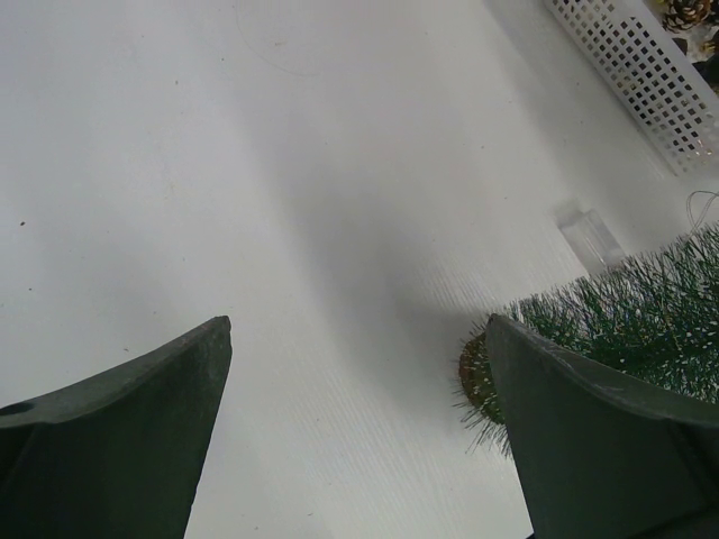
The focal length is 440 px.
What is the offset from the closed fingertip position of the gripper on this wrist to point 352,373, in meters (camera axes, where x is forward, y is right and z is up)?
(0.245, -0.008, -0.072)

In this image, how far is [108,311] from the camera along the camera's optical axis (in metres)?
0.37

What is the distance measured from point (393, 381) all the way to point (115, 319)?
24.7 centimetres

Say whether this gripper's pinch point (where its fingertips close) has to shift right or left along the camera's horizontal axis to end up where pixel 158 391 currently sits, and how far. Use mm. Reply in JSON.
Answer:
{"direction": "left", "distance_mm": 43}

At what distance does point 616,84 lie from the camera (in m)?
0.48

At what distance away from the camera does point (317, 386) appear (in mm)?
387

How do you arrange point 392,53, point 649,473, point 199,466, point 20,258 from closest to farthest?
1. point 649,473
2. point 199,466
3. point 20,258
4. point 392,53

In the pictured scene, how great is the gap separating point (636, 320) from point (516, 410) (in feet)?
0.42

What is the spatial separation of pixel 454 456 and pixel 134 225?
1.160 feet

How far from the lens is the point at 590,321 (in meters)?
0.24

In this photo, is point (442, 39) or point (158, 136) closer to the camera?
point (158, 136)

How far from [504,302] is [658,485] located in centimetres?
37.8

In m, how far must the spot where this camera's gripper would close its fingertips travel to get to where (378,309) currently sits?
0.26

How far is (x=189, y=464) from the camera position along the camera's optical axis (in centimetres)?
11.3

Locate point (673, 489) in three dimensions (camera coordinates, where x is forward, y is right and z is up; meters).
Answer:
(0.062, 0.044, -0.031)

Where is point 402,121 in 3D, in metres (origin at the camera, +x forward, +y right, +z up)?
(0.446, 0.040, 0.154)

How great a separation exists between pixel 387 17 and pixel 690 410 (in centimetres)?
49.4

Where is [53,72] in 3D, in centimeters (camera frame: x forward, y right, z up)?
(39.8, -28.4, 18.3)

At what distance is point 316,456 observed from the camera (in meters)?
0.38

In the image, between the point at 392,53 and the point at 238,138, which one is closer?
the point at 238,138

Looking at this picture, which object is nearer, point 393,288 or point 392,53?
point 393,288

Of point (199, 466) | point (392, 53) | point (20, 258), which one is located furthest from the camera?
point (392, 53)

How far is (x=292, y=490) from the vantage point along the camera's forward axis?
1.210 ft

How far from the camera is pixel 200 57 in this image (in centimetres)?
42.3

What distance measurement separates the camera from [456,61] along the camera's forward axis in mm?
469

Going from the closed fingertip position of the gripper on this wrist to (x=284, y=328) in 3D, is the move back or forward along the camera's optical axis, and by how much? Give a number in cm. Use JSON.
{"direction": "forward", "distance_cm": 24.2}

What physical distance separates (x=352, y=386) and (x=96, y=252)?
252 mm
